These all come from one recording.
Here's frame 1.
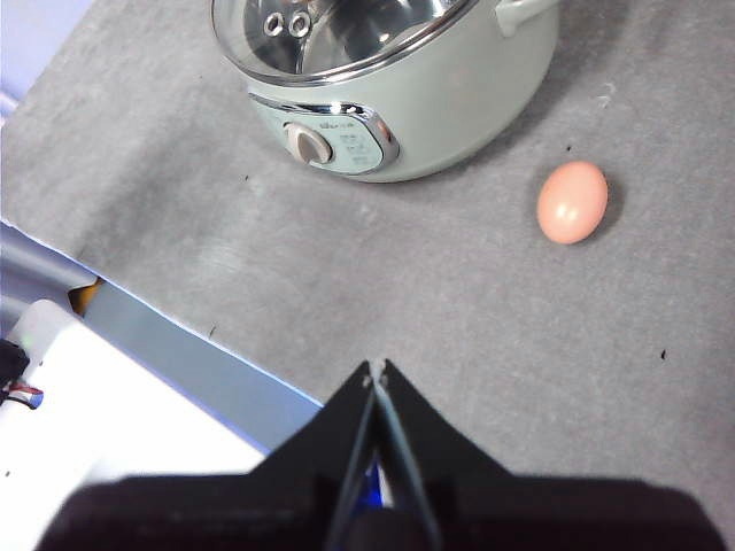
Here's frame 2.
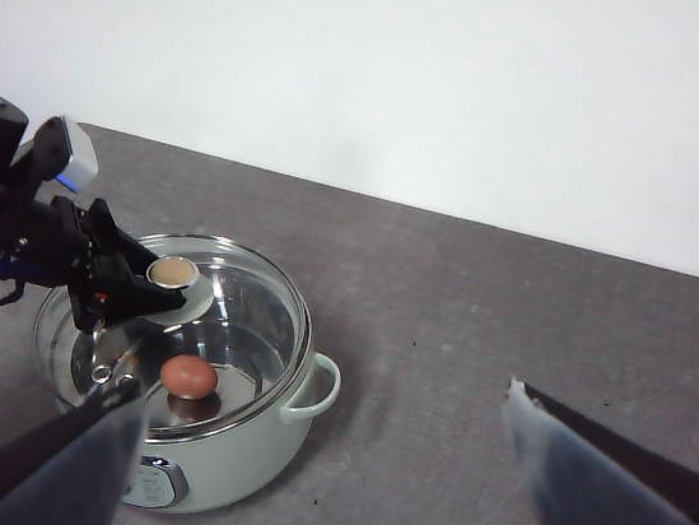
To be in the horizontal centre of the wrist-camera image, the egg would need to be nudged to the right.
